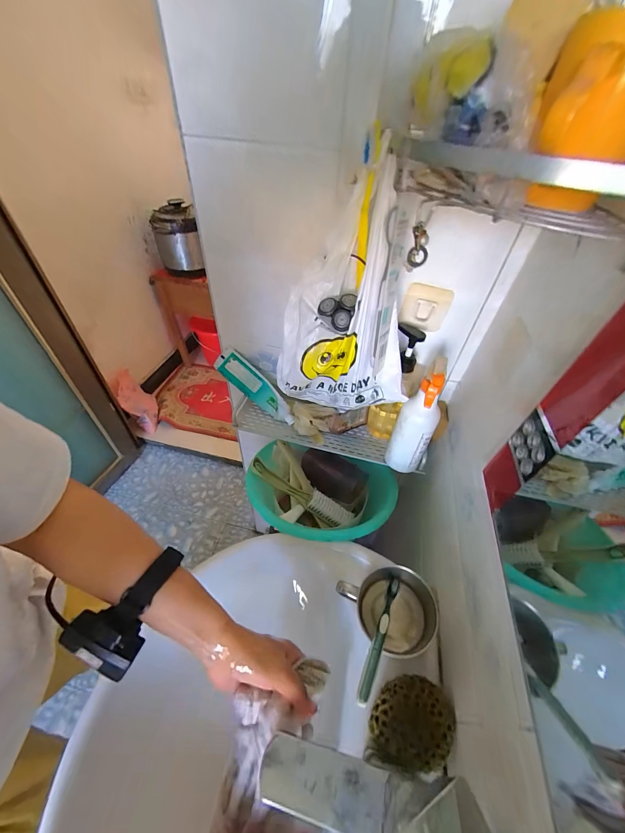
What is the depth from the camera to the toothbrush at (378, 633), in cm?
35.9
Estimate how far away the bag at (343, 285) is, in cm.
41.3
